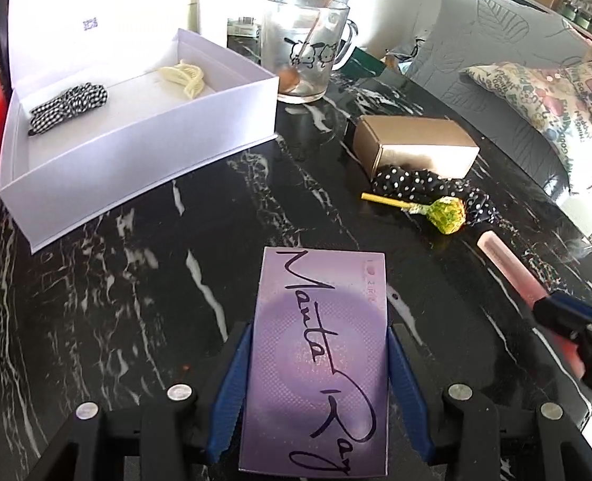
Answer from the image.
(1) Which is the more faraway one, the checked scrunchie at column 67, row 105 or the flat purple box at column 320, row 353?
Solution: checked scrunchie
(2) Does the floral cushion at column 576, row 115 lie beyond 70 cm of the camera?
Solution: no
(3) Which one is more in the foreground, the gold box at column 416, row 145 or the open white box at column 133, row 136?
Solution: open white box
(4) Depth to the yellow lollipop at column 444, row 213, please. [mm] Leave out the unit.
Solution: 210
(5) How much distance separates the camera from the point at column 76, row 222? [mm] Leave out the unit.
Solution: 191
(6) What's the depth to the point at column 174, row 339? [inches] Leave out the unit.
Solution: 6.2
